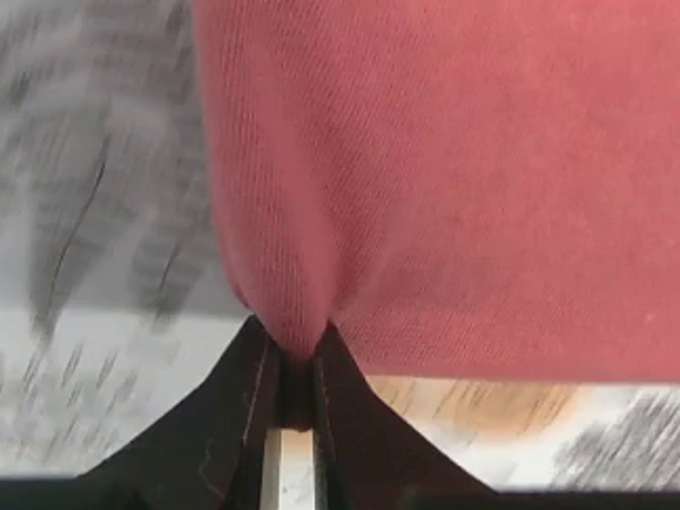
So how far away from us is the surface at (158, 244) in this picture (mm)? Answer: 143 mm
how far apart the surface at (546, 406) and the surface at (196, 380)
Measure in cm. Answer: 7.5 cm
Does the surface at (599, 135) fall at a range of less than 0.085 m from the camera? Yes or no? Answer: No
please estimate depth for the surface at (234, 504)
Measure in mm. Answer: 83 mm
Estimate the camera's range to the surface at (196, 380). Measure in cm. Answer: 16.7 cm
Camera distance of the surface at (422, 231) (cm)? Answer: 13.6 cm
